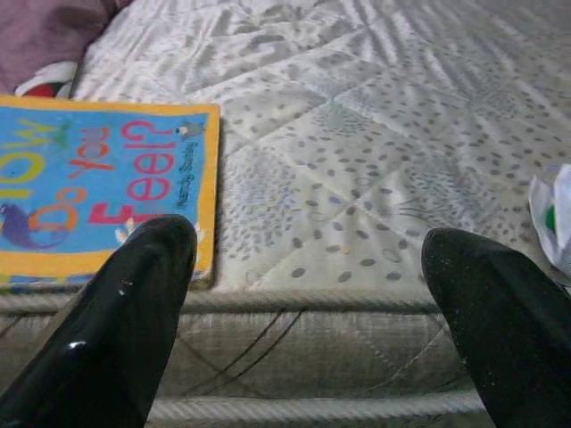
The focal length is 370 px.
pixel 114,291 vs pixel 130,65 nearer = pixel 114,291
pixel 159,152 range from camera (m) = 0.267
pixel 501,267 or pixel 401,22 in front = pixel 501,267
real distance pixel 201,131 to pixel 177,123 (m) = 0.021
